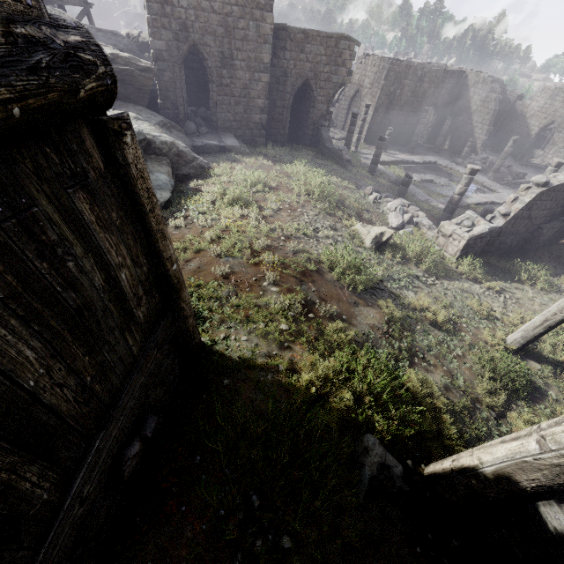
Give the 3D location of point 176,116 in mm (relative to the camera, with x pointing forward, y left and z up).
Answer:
(15750, 5882, 9229)

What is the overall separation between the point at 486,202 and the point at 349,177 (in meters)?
11.0

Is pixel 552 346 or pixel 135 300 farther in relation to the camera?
pixel 552 346

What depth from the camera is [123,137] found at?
2.10 metres

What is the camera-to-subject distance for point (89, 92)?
174 centimetres

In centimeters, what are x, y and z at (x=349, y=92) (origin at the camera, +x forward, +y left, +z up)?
(3034, -725, 2043)

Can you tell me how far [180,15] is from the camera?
13188mm

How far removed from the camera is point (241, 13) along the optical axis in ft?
45.4

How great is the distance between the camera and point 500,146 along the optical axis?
113ft

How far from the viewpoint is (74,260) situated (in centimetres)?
179

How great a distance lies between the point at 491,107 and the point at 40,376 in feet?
123

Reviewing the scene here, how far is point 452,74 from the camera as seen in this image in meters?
28.3

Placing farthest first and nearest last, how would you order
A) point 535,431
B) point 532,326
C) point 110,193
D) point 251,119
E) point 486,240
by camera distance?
point 251,119 > point 486,240 > point 532,326 > point 535,431 > point 110,193

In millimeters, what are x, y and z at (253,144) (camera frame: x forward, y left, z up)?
(17953, 1823, 8724)

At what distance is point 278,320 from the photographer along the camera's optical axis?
550cm

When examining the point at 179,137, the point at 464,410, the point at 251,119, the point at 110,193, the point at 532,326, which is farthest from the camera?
the point at 251,119

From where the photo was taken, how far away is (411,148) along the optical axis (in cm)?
2853

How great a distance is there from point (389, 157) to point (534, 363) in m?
22.3

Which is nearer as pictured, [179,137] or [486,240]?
[486,240]

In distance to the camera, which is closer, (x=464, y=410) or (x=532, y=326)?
(x=464, y=410)

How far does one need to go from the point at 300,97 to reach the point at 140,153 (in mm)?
22933

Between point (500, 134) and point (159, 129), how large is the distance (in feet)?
135

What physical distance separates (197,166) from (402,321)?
34.3ft
